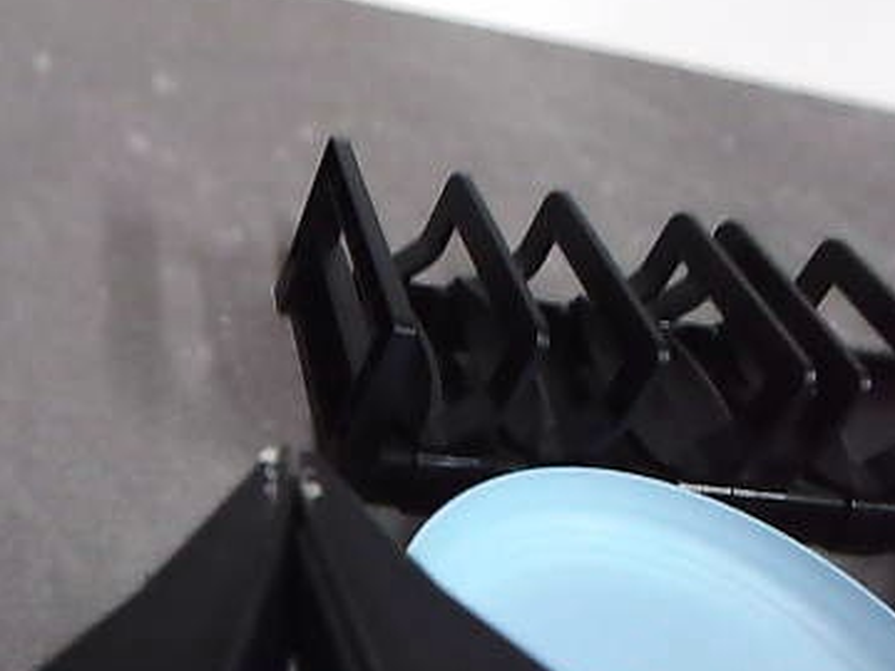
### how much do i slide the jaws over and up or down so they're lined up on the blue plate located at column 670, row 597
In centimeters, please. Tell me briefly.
Move 13.0 cm right and 17.1 cm down.

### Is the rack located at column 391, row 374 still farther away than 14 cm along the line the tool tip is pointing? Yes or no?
Yes

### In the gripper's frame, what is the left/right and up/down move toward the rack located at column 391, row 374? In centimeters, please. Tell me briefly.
The gripper should go 3.2 cm right and 8.3 cm down.

